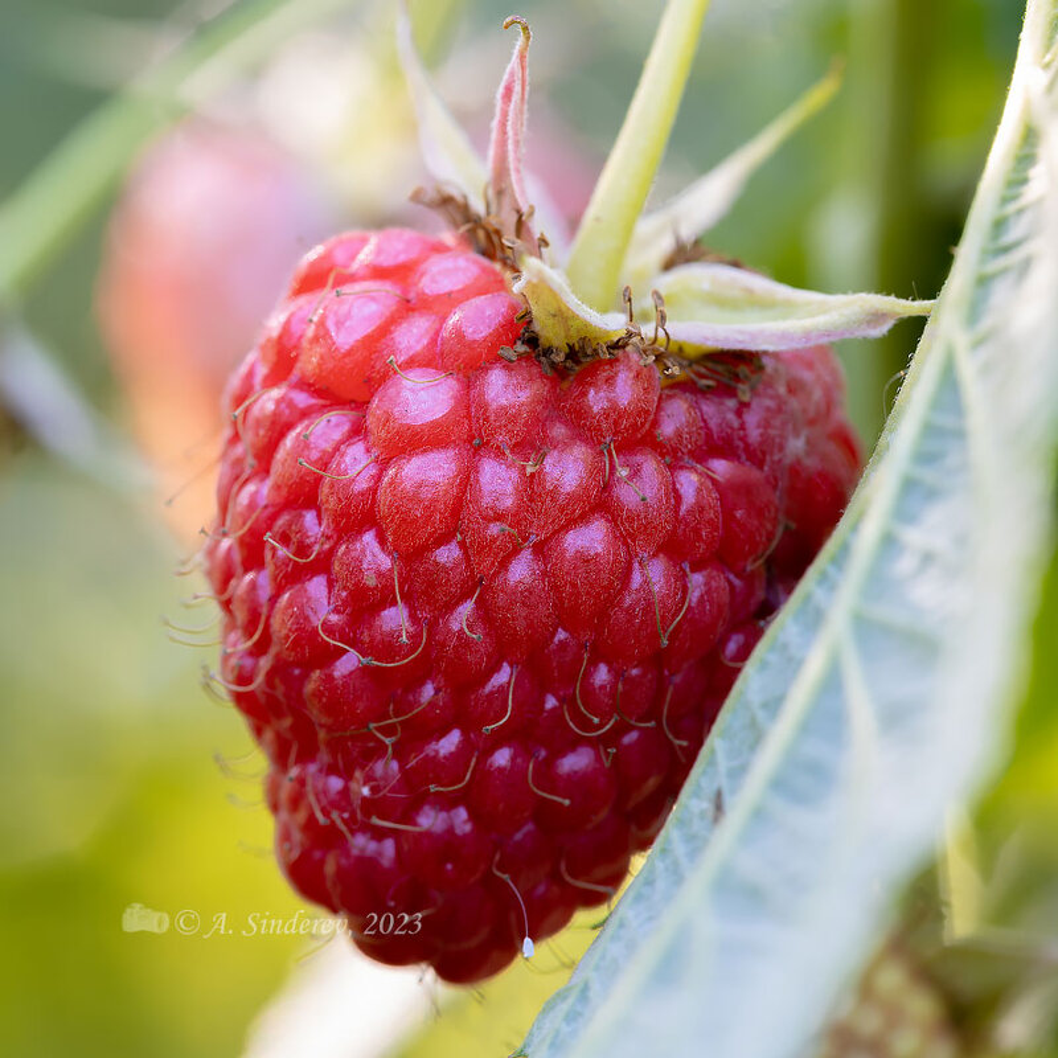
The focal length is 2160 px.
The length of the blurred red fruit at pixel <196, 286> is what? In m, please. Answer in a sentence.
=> The overall length of the blurred red fruit at pixel <196, 286> works out to 0.022 meters.
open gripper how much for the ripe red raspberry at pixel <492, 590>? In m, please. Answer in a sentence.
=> A grasp on the ripe red raspberry at pixel <492, 590> requires a jaw opening of about 0.021 meters.
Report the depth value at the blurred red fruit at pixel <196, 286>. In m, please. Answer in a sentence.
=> From where the picture was taken, the blurred red fruit at pixel <196, 286> is about 0.118 meters away.
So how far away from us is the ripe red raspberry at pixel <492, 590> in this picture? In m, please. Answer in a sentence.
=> From the lens, the ripe red raspberry at pixel <492, 590> is about 0.063 meters away.
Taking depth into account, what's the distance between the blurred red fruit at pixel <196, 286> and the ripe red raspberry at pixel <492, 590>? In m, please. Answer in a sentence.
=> Between the blurred red fruit at pixel <196, 286> and the ripe red raspberry at pixel <492, 590>, the distance is 0.059 meters.
